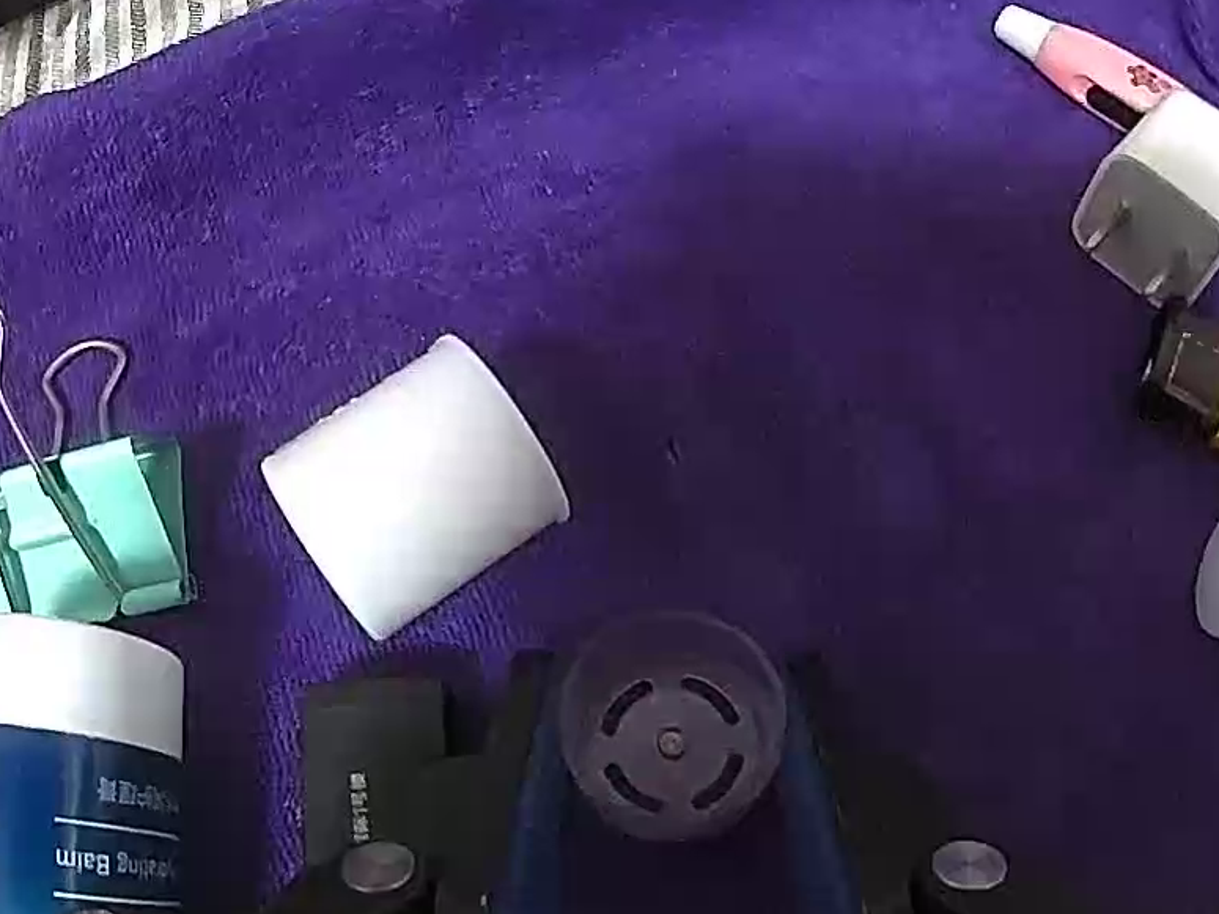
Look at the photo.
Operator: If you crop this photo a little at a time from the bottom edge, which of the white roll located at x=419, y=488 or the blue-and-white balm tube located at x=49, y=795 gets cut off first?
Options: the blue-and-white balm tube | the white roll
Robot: the blue-and-white balm tube
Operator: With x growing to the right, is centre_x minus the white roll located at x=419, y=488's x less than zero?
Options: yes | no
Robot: no
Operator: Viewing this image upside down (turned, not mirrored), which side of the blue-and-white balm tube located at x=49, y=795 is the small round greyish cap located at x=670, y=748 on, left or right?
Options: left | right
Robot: left
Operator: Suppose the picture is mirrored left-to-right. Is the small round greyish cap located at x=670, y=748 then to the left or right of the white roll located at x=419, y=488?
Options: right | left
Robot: left
